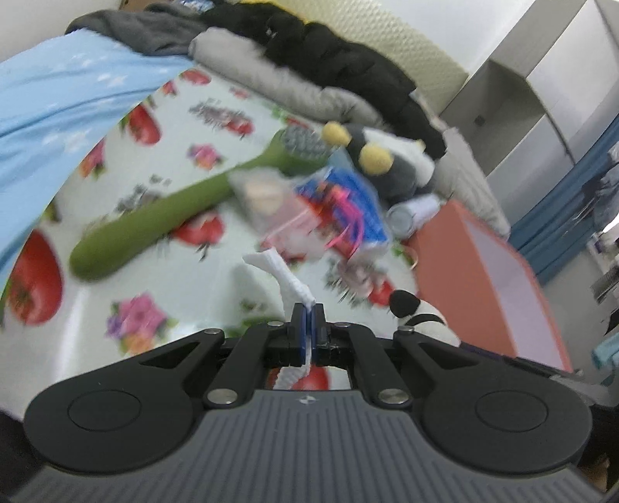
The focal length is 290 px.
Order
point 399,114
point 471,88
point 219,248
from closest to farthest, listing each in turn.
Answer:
1. point 219,248
2. point 399,114
3. point 471,88

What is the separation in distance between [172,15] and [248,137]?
680mm

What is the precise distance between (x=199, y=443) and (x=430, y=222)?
0.514 metres

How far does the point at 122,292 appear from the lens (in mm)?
206

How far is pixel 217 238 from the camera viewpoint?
0.301 meters

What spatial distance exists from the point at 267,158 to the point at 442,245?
0.304m

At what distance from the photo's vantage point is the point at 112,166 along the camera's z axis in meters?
0.254

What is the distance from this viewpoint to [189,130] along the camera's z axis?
0.393m

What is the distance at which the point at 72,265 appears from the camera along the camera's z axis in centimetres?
17.7

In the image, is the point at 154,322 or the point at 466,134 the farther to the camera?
the point at 466,134

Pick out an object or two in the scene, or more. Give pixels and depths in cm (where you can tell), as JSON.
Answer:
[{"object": "white cloth", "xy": [287, 279]}, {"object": "green long-handled massager", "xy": [163, 217], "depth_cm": 25.2}]

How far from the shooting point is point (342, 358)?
97 millimetres

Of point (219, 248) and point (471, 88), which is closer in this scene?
point (219, 248)

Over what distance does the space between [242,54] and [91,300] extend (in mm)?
677

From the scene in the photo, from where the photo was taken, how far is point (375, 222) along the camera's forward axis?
0.407 metres

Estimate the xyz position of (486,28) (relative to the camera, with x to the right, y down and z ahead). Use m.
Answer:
(1.337, -1.620, 1.403)

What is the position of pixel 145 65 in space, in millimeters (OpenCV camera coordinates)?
(-343, -375, 452)

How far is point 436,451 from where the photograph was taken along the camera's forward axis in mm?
39
